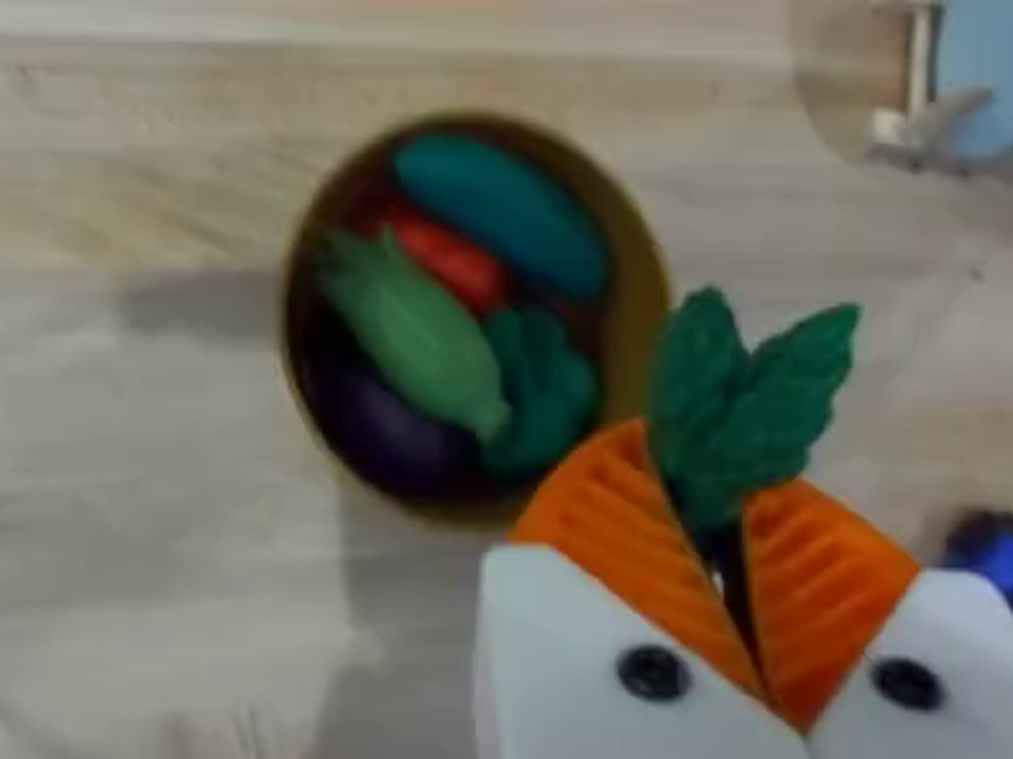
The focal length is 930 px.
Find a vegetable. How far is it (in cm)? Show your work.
Position in the image: (474, 187)
Edges: (408, 143), (610, 273)
Size in the image = sqrt((610 - 408)^2 + (273 - 143)^2) = 240 px
Physical size ≈ 8.9 cm
Depth = focal length * physical size / size in the image = 930 * 8.9 / 240 = 34.5 cm
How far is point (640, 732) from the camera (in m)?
0.109
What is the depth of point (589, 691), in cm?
11.4
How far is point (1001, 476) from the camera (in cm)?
46.1
